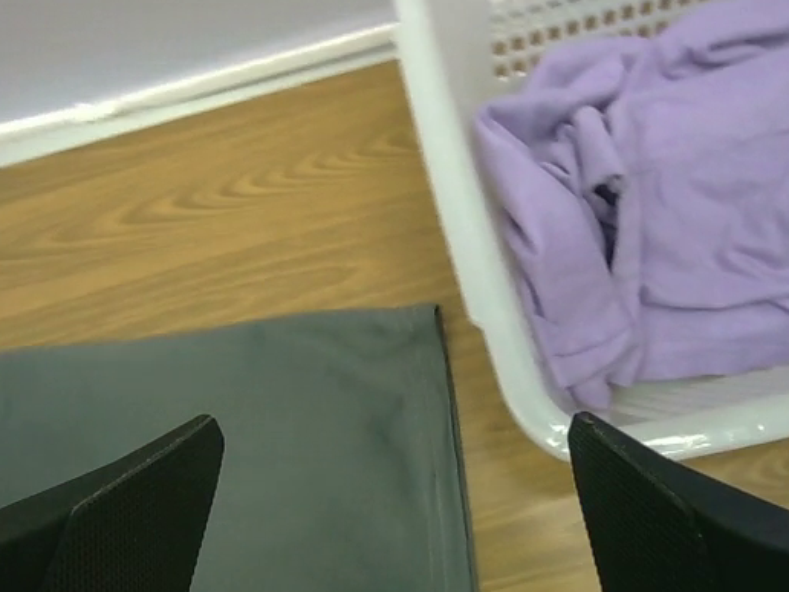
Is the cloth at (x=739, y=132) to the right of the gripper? Yes
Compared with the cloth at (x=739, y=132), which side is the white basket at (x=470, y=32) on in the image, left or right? left
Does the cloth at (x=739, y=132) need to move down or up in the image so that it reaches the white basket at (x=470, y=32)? up
